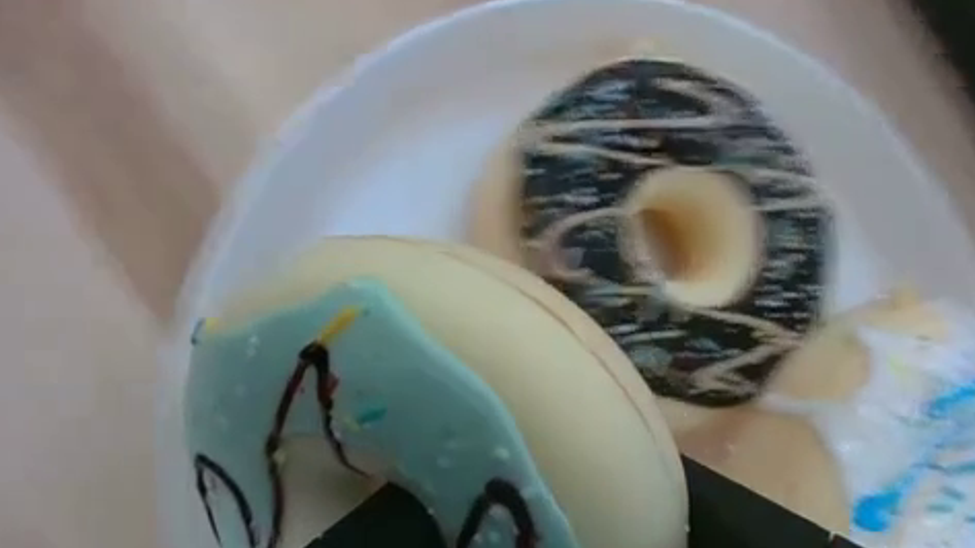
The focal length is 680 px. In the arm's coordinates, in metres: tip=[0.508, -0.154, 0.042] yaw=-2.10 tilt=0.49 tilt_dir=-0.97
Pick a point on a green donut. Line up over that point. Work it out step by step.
Green donut: at (444, 462)
Spot straight below the gripper: (554, 480)
Error right in the picture ≈ -0.022 m
Error up in the picture ≈ 0.004 m
Picture right, in the arm's axes = (cos(yaw), sin(yaw)) = (cos(-2.10), sin(-2.10)) = (-0.505, -0.863)
Picture up, in the arm's axes = (-sin(yaw), cos(yaw)) = (0.863, -0.505)
Move = error right × picture right + error up × picture up = -0.022 × (-0.505, -0.863) + 0.004 × (0.863, -0.505) = (0.015, 0.017) m
New position = tip + move = (0.508, -0.154) + (0.015, 0.017) = (0.523, -0.137) m
Distance to move = √(0.015² + 0.017²) = 0.023 m
Lined up to begin with (within 0.02 m)? 0.023 ≥ 0.02, so no
